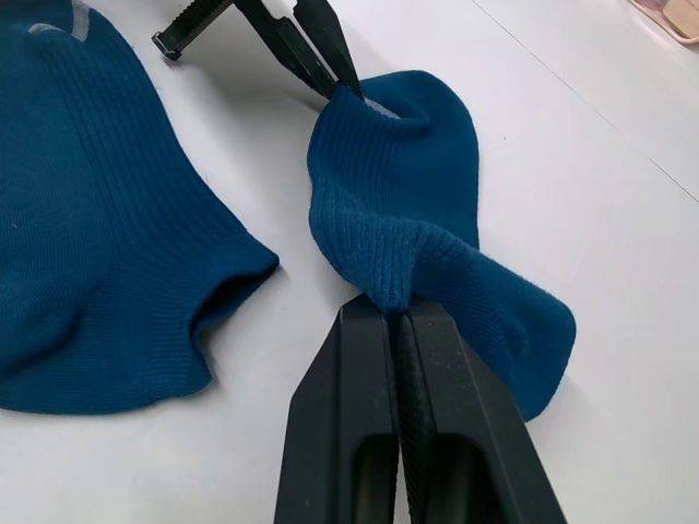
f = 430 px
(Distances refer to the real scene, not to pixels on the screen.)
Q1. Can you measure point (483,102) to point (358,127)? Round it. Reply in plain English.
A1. Somewhere around 9 cm.

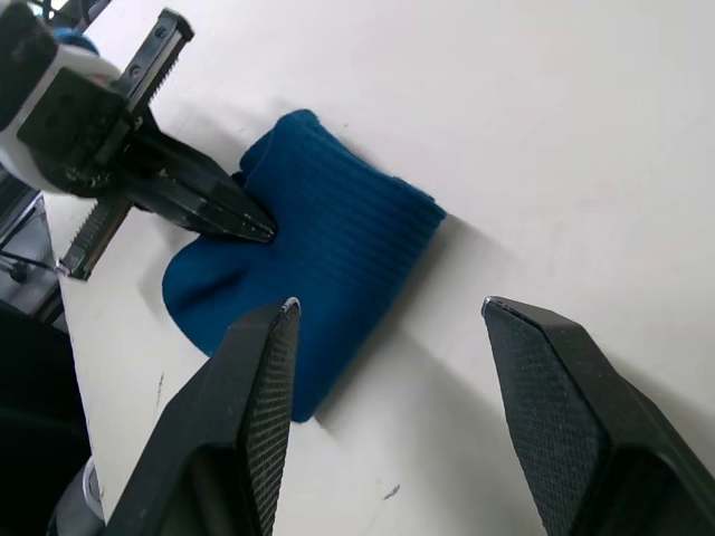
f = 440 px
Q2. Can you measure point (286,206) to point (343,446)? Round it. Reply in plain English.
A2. Somewhere around 9 cm.

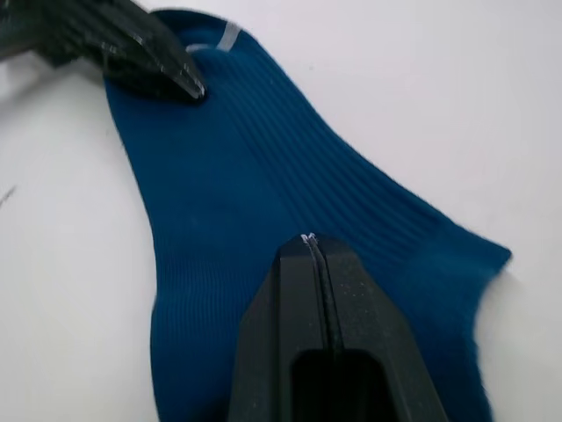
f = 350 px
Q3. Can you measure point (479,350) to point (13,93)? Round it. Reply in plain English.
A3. Somewhere around 20 cm.

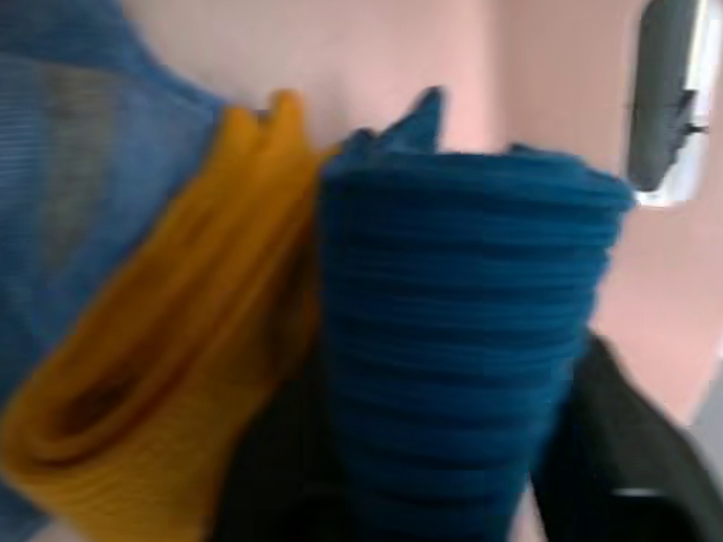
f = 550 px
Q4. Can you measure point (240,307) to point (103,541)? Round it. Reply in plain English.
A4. Somewhere around 4 cm.

